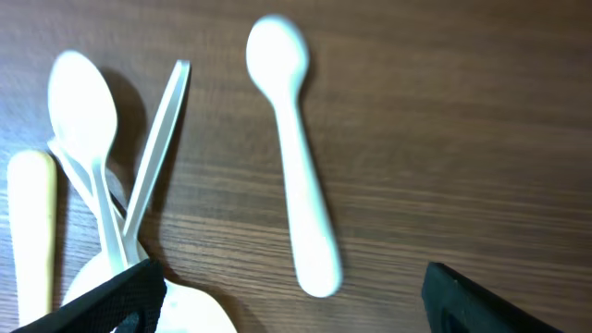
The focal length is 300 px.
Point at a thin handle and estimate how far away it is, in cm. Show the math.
Position in the image: (315, 252)
Edge pixels: (289, 105), (323, 296)
Size in the image = √((323 − 289)² + (296 − 105)²) = 194 px
Physical size ≈ 10.6 cm
Depth = focal length × physical size / size in the image = 300 × 10.6 / 194 = 16.4 cm
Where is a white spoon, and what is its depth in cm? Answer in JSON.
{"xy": [276, 44], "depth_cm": 18.0}
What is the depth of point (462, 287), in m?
0.075
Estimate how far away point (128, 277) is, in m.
0.077
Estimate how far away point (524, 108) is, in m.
0.181
